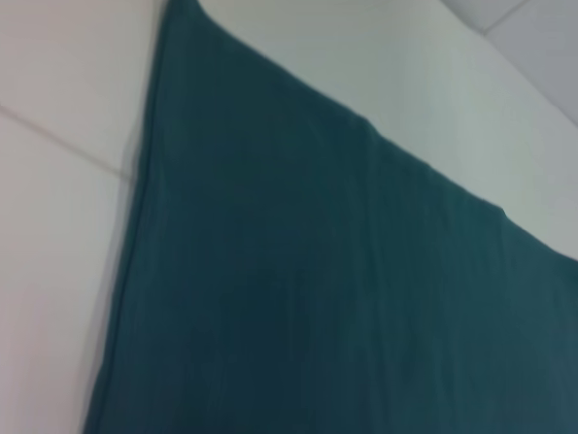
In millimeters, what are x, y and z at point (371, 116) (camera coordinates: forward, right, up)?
(512, 71, 87)

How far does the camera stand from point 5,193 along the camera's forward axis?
25.4 centimetres

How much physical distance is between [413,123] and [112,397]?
0.41m

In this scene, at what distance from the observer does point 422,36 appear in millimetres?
698

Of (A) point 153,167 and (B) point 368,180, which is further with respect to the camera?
(B) point 368,180

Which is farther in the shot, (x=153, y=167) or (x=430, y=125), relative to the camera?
(x=430, y=125)

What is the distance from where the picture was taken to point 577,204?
783mm

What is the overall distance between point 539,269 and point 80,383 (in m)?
0.48

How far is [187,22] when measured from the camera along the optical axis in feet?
1.27

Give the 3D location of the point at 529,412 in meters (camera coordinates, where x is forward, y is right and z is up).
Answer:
(0.445, 0.180, -0.146)

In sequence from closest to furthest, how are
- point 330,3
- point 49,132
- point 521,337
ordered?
point 49,132, point 521,337, point 330,3

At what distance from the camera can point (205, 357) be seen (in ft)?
0.90

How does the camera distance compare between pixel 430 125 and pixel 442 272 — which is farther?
pixel 430 125

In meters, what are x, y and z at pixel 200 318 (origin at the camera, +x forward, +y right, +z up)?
(0.284, -0.042, -0.049)

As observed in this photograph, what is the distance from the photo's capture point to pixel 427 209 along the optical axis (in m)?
0.50

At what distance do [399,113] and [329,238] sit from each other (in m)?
0.22

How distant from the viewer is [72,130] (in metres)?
0.29

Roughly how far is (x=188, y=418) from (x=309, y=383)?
8.0 centimetres

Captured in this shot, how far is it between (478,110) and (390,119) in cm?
21.8

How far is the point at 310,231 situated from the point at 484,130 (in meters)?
0.39

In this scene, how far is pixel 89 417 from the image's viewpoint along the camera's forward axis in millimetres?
230

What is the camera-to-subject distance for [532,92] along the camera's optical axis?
2.956 ft

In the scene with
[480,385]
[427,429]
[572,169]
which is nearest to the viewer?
[427,429]
